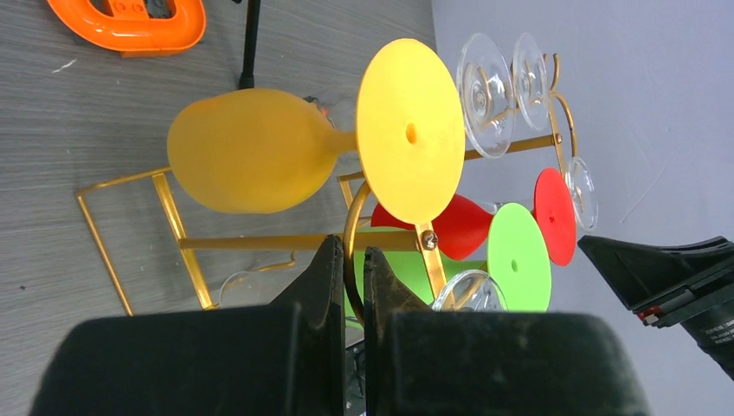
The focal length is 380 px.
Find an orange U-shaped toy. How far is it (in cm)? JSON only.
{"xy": [123, 30], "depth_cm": 35.7}
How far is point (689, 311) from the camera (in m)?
0.331
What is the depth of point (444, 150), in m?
0.169
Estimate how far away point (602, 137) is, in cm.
68.7
